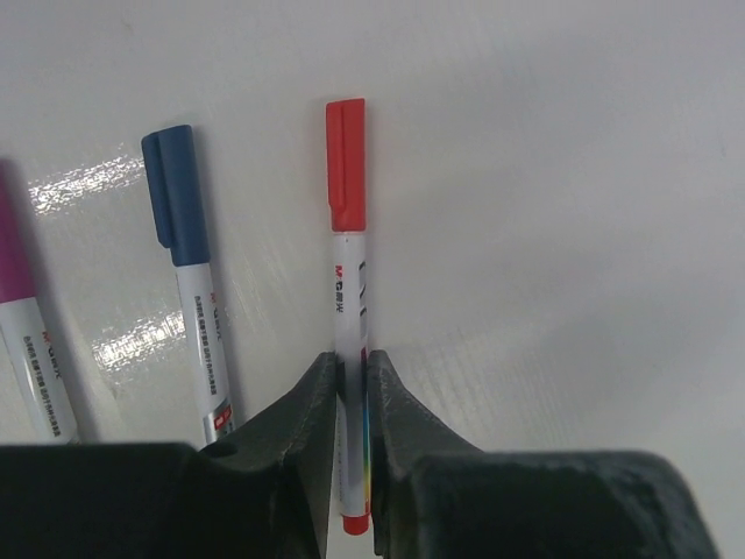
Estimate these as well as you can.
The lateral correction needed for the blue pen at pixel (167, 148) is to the left.
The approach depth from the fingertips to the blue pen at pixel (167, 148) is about 34 mm.
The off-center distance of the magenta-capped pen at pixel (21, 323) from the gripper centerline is 95 mm left.
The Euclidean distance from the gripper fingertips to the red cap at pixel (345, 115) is 76 mm.
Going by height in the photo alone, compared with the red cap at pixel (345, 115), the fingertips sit lower.
